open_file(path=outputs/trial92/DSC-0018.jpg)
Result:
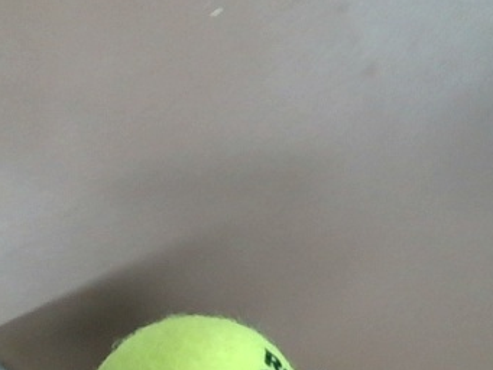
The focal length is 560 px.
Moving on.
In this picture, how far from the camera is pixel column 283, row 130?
~397 mm

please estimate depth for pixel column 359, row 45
~386 mm

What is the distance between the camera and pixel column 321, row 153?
~398 mm

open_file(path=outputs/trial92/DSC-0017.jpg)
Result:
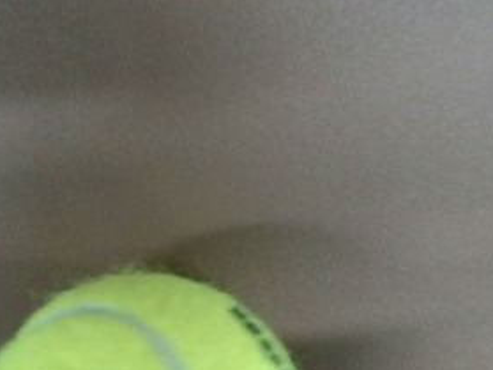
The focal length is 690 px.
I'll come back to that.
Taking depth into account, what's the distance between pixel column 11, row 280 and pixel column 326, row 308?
~74 mm

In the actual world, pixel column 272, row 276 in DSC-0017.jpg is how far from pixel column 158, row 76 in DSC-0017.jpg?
~54 mm

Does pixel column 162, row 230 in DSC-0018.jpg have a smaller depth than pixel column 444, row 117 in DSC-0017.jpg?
No

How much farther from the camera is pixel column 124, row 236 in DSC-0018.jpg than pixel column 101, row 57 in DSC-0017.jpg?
273 mm

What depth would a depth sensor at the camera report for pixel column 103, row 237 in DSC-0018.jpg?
~416 mm

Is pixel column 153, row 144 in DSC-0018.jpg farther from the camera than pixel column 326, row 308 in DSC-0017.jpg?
Yes

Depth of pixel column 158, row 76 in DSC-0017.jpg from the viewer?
~144 mm

